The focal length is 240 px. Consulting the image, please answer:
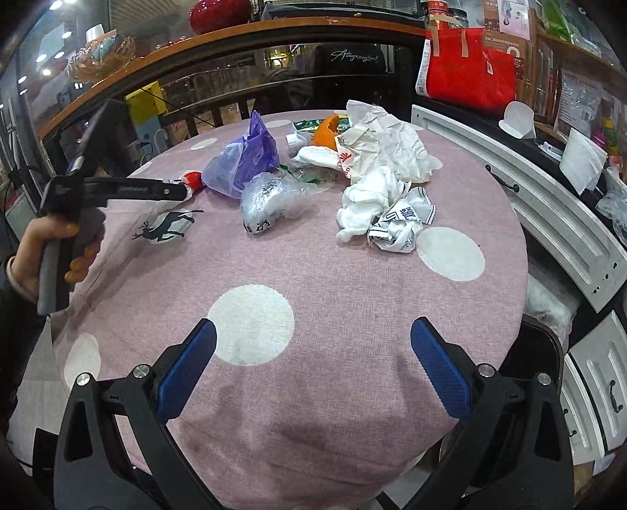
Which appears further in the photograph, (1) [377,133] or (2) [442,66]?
(2) [442,66]

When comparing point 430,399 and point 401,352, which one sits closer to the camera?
point 430,399

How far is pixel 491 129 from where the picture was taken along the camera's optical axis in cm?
41.3

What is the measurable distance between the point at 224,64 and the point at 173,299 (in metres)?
1.289

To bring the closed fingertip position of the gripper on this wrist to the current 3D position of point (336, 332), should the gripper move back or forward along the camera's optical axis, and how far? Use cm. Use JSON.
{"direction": "forward", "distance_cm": 2.8}

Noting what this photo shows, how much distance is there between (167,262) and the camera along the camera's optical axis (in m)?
0.221

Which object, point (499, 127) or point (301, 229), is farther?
point (499, 127)

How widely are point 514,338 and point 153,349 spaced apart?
0.286m

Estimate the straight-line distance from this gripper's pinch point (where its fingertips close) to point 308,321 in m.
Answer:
0.038

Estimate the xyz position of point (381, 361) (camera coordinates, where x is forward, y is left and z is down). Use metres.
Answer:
(0.139, -0.042, 0.069)

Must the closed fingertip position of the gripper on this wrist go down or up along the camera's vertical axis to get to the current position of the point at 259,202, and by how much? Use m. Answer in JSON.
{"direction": "up", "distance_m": 0.082}

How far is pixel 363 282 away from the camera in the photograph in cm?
18.5

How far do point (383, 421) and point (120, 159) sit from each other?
1.201 m

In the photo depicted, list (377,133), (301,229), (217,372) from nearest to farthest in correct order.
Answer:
(217,372) < (301,229) < (377,133)

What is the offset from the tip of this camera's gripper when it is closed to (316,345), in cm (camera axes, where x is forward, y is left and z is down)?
(2.3, 0.0, 2.4)

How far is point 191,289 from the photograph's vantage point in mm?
193

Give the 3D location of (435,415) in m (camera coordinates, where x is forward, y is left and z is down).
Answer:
(0.108, -0.073, 0.097)

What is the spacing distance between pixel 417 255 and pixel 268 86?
48.24 inches

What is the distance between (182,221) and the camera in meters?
0.269

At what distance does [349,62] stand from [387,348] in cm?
139.1

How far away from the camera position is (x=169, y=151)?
527 millimetres

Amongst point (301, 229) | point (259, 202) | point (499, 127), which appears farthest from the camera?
point (499, 127)

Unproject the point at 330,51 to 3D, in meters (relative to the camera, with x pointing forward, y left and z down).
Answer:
(0.960, -0.081, -1.087)

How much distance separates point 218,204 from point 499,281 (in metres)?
0.322

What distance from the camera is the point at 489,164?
1.490ft

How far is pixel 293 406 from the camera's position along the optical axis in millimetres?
124

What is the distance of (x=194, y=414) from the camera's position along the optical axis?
11.8 cm
